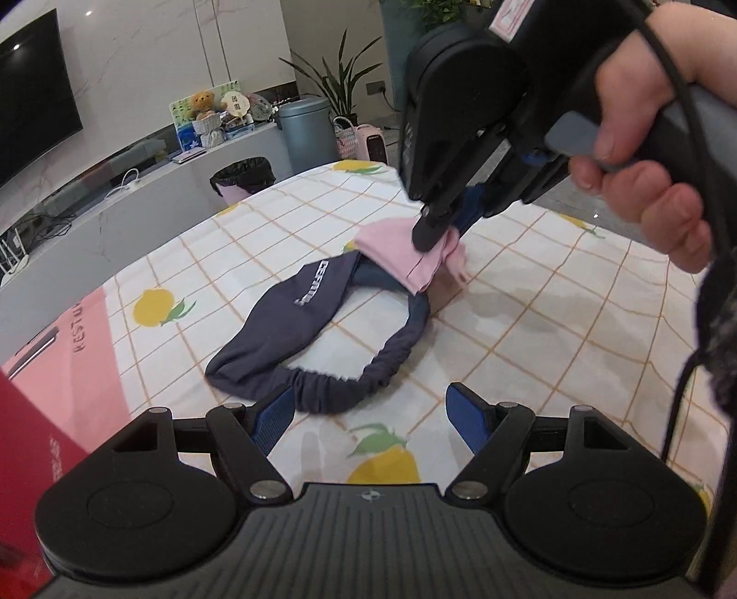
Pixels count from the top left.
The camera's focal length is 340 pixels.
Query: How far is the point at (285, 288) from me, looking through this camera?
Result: approx. 26.2 cm
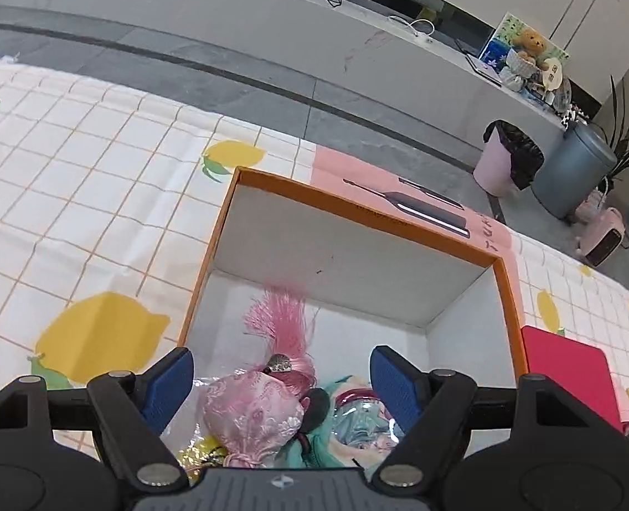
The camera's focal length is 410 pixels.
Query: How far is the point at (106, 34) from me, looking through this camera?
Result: approx. 126.8 cm
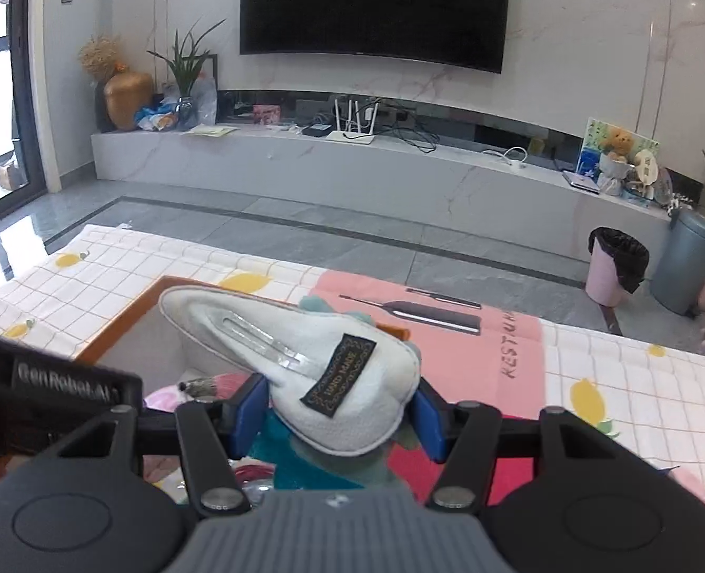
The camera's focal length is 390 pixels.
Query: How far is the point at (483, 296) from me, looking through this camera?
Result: approx. 122.3 cm
